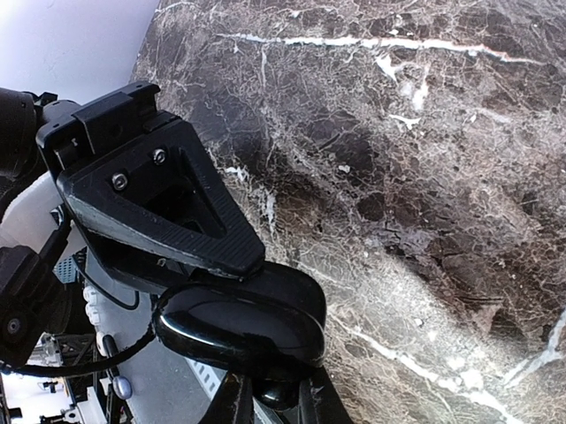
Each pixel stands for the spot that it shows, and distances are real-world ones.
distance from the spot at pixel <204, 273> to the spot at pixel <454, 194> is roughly 4.7 inches
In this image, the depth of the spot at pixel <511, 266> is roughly 4.3 inches.
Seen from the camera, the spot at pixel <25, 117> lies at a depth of 5.2 inches.
